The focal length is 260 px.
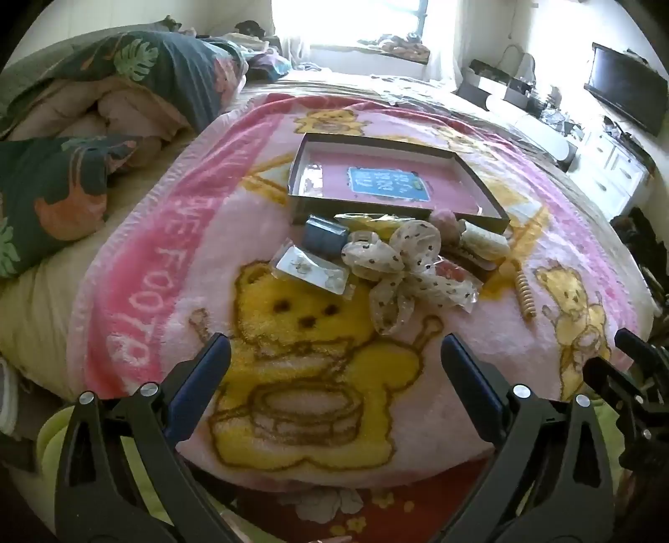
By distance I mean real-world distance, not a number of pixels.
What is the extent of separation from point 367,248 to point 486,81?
2.800 meters

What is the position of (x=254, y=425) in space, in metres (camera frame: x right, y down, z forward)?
(-0.063, 0.125, 0.168)

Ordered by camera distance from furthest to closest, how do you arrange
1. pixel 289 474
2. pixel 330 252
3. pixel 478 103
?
pixel 478 103, pixel 330 252, pixel 289 474

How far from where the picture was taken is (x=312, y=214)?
0.878ft

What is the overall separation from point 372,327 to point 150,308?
214mm

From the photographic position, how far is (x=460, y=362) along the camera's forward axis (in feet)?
0.292

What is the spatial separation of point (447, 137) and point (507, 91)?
1922 mm

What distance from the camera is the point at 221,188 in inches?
14.10

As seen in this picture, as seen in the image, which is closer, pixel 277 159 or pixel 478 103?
pixel 277 159

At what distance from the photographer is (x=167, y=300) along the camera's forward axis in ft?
0.710

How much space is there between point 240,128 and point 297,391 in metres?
0.575

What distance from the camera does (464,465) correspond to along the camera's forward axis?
169 millimetres

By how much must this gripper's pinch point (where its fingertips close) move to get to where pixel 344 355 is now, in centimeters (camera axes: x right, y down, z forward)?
(0.8, 3.6, 6.6)

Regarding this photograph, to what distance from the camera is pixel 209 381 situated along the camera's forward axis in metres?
0.084

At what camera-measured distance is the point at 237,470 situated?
14.7cm

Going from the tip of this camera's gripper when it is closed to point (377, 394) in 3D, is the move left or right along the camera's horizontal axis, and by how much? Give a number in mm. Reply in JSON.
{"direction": "right", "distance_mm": 35}

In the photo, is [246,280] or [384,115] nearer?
[246,280]

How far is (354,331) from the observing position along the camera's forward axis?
209 millimetres

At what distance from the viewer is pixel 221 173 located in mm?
386

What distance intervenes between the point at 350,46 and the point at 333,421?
307.9 cm

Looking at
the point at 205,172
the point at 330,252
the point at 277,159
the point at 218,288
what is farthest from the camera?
the point at 277,159

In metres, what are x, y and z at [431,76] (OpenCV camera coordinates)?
(1.091, -2.121, 2.148)

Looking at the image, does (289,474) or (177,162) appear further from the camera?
(177,162)

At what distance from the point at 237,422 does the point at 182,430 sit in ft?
0.432

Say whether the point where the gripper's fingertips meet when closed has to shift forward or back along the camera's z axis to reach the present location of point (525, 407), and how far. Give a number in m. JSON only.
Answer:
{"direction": "back", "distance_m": 0.076}

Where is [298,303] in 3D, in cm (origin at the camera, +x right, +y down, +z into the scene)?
(-3.1, 3.2, 22.4)

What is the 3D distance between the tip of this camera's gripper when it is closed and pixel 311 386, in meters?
0.081
